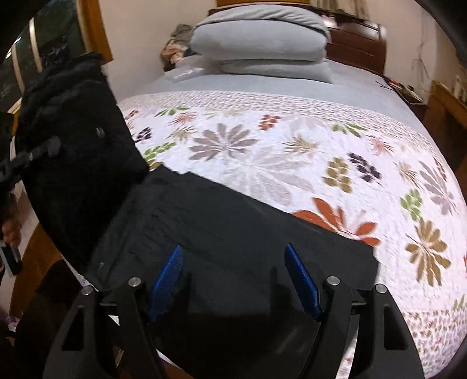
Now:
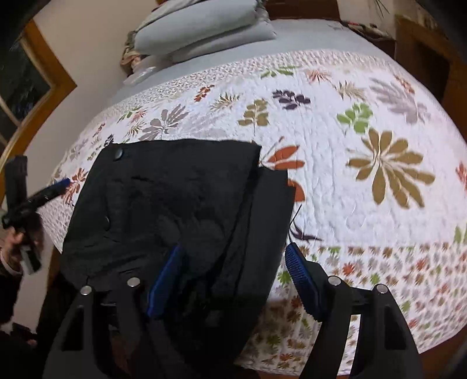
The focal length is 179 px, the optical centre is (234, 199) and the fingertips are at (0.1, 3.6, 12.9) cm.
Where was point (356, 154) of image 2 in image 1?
[411, 240]
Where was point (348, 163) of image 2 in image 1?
[407, 248]
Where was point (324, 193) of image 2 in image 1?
[391, 271]
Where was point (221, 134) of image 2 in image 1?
[308, 188]
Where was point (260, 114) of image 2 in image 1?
[343, 177]
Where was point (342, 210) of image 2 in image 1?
[399, 285]
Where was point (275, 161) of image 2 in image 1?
[360, 234]
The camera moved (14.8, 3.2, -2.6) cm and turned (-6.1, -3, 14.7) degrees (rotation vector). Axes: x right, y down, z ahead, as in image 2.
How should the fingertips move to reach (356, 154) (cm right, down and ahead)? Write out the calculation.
Match in image 1: (411, 240)
Lens distortion: too large to triangulate
Depth ≈ 19.5 cm
Right of the camera ≈ 16.5 cm
Down from the camera ≈ -6.2 cm
From the fingertips = (right, down, depth) - fingertips = (16.5, -6.2, 19.5) - (0.1, 3.6, 12.9) = (16.4, -9.8, 6.6) cm
Is that point where the fingertips would close? no
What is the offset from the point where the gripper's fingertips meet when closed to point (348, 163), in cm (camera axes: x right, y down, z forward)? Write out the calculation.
Match in image 1: (407, 248)
Lens distortion: too large to triangulate
Depth ≈ 19.3 cm
Right of the camera ≈ 14.7 cm
Down from the camera ≈ -4.7 cm
From the fingertips = (right, down, depth) - fingertips = (14.7, -4.7, 19.3) - (0.1, 3.6, 12.9) = (14.6, -8.3, 6.4) cm
Is that point where the fingertips would close? no
